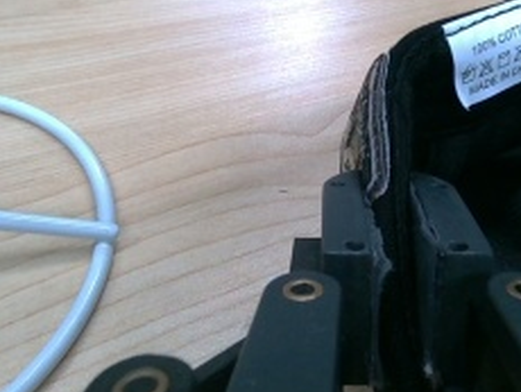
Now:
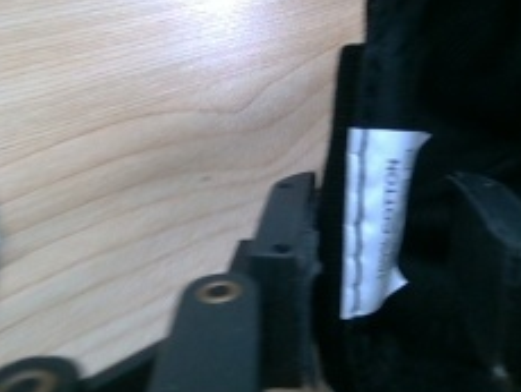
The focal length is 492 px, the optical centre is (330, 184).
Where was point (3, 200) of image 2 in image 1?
[122, 197]
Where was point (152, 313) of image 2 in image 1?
[233, 300]
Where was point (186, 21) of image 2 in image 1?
[274, 55]
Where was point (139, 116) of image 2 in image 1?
[231, 135]
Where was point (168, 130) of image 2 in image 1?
[254, 148]
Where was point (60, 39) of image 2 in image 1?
[170, 67]
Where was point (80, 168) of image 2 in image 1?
[182, 176]
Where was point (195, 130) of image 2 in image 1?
[277, 149]
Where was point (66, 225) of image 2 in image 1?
[170, 221]
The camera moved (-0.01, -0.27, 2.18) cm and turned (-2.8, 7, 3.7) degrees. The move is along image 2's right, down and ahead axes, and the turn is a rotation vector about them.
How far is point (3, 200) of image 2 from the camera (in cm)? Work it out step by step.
Match in image 1: (122, 197)
Lens distortion: small
Corrected for the turn = (122, 197) rotated by (2.8, -7, -3.7) degrees = (48, 189)
Disparity in x = 48 - 3 = 45 px
Pixels from centre = 48 - 330 = -282 px
Depth = (focal length · move right - pixels from centre · move ahead) / disparity = (492 · (-0.01) - (-282) · 2.18) / 45 = (-4.92 - (-614.76)) / 45 = 609.84 / 45 = 13.6 cm
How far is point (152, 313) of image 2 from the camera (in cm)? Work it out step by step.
Match in image 1: (233, 300)
Lens distortion: small
Corrected for the turn = (233, 300) rotated by (2.8, -7, -3.7) degrees = (177, 286)
Disparity in y = 286 - 313 = -27 px
Pixels from centre = 286 - 184 = 102 px
Depth = (focal length · move down - pixels from centre · move ahead) / disparity = (492 · (-0.27) - 102 · 2.18) / (-27) = (-132.84 - 222.36) / (-27) = -355.2 / (-27) = 13.2 cm
